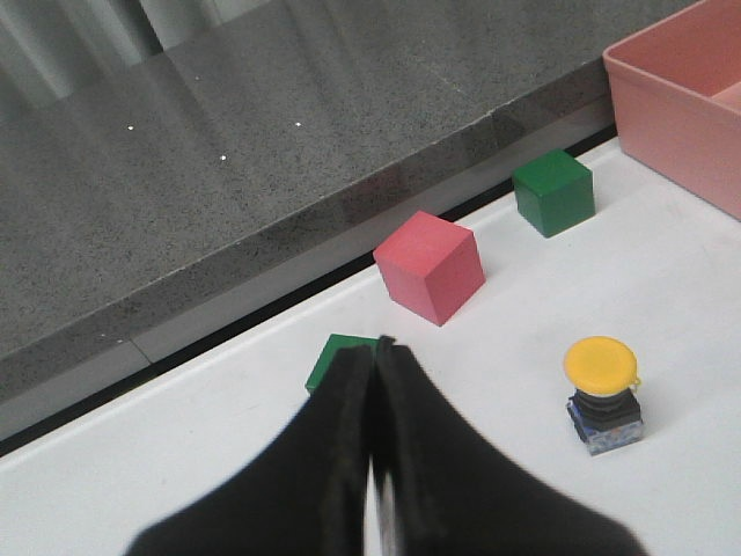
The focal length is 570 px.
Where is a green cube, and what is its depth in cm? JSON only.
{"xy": [554, 194], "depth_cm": 47.3}
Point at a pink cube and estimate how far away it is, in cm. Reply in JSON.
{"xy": [428, 261], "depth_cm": 44.2}
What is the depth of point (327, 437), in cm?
8.2
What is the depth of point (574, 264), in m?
0.471
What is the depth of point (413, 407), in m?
0.091
